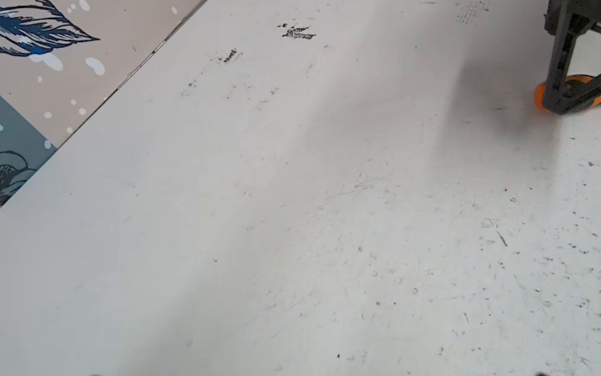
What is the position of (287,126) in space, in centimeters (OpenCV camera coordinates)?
(-1.2, -5.9, 41.1)

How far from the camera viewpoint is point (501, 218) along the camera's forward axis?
11.15 inches

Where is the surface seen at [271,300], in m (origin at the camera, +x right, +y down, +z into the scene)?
(-0.020, 0.073, 0.301)

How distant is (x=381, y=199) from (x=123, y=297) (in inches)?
8.61

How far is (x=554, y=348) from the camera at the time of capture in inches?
9.02

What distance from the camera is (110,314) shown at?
0.337 metres

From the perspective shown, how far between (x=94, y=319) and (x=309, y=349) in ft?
0.592

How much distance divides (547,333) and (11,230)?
48.7 cm

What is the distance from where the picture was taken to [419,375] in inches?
9.55

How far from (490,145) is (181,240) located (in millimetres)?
265

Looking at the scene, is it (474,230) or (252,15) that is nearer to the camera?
(474,230)

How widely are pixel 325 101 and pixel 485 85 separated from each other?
0.151 meters

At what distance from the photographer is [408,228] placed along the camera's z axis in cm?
30.1

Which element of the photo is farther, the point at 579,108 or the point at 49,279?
the point at 49,279

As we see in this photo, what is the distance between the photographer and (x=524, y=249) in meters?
0.266

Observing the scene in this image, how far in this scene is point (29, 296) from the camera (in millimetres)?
375

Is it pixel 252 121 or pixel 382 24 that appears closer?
pixel 252 121

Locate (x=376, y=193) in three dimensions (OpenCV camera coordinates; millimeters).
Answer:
(61, 3, 328)

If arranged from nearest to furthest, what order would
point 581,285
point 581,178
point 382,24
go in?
point 581,285 < point 581,178 < point 382,24

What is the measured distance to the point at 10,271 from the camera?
0.404 metres

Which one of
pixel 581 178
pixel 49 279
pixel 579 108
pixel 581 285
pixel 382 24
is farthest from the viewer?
pixel 382 24

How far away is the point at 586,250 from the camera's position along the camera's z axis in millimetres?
254

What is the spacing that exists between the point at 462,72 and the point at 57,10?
1.646 ft
